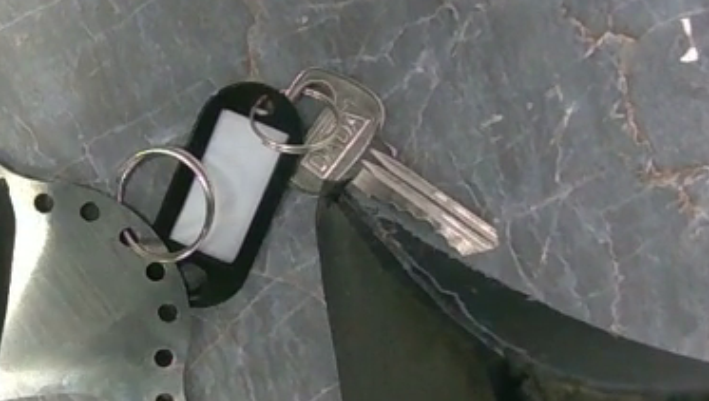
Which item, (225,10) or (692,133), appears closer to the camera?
(225,10)

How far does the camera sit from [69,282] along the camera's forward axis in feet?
0.549

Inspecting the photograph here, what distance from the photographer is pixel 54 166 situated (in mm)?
163

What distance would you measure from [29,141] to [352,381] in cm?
8.3

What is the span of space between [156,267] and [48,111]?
1.56 inches

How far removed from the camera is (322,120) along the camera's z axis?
6.63 inches

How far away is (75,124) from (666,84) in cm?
12.0

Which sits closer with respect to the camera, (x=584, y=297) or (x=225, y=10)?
(x=225, y=10)

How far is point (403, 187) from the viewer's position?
0.569ft

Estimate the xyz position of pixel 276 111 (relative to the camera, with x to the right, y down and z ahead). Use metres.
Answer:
(-0.016, -0.018, 0.166)

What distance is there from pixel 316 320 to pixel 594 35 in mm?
81

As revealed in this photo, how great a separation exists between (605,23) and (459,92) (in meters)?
0.032

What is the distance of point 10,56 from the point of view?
0.514 ft

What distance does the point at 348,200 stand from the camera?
14.1 cm

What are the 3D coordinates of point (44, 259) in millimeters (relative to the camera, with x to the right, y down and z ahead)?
(-64, 13, 166)

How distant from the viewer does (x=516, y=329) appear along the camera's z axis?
90 millimetres

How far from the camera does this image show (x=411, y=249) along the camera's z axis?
4.51 inches

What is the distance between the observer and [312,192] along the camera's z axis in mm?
172

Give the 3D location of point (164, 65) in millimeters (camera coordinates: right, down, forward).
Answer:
(-38, -27, 163)

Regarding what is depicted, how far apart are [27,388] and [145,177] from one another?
0.052m
